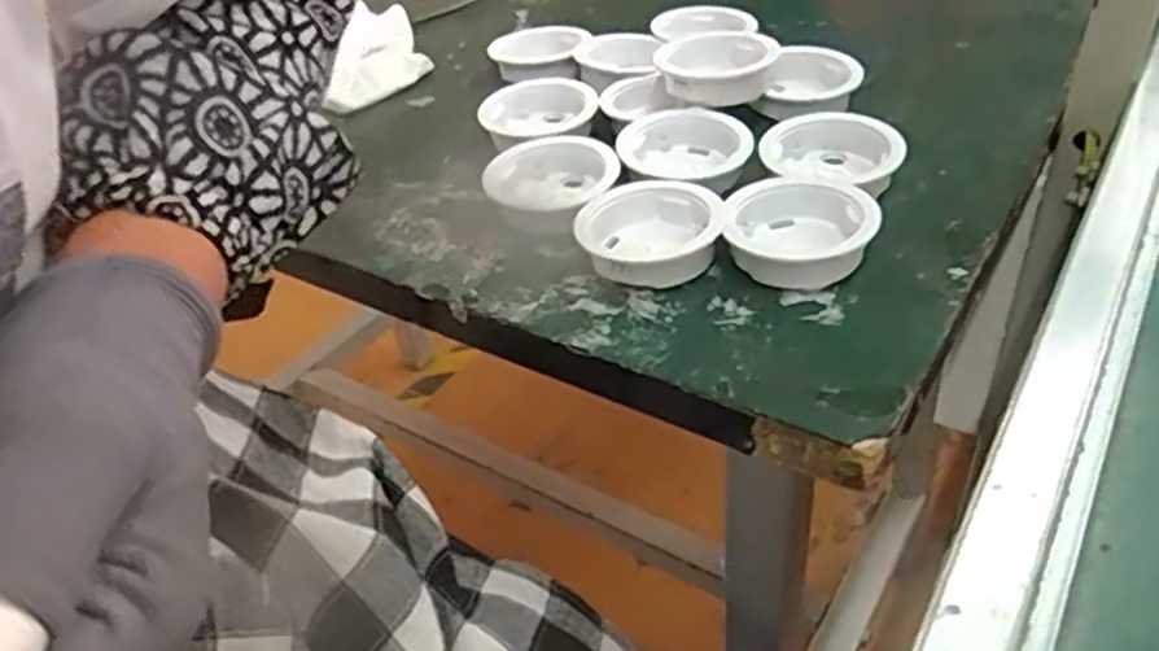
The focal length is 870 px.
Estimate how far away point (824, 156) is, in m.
0.451
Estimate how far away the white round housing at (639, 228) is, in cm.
43.4
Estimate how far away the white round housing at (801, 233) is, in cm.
42.2
